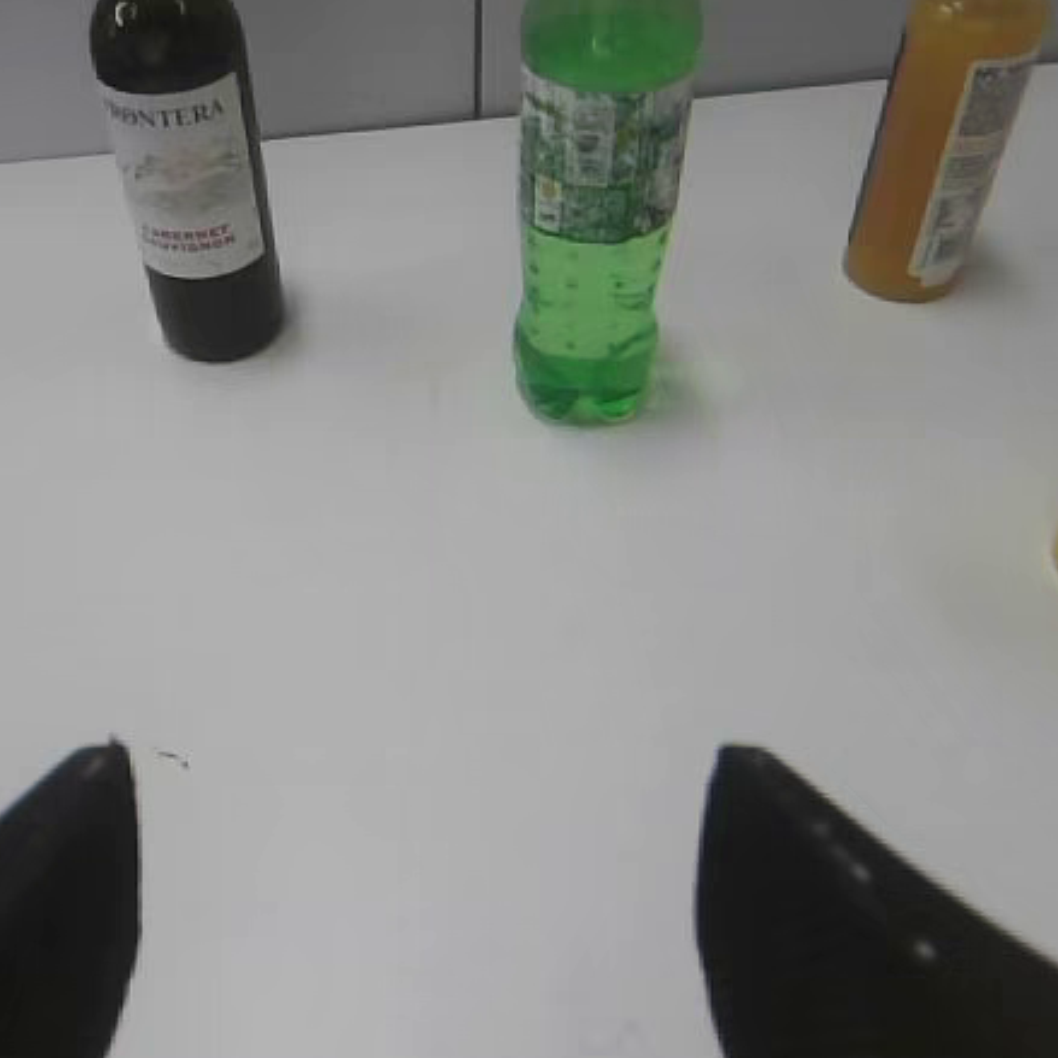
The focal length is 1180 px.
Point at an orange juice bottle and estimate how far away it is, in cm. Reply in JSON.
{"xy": [977, 25], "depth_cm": 43.6}
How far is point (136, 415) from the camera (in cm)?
49.9
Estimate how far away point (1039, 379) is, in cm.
49.9
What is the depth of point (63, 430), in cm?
49.3
